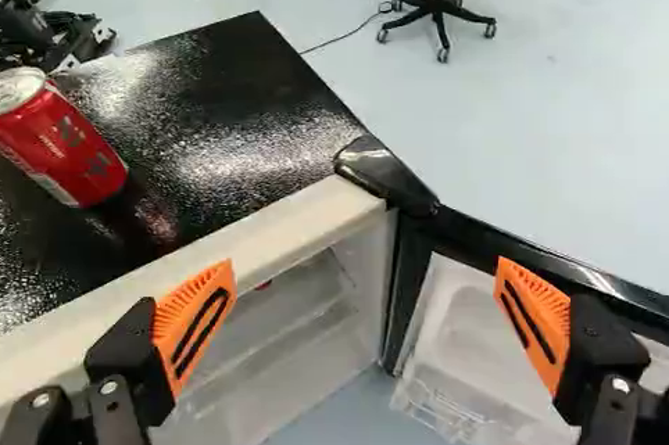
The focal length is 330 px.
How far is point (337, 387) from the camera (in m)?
0.831
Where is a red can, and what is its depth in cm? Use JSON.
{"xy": [17, 107], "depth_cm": 21.2}
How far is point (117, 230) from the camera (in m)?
0.271
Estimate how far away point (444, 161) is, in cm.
136.2
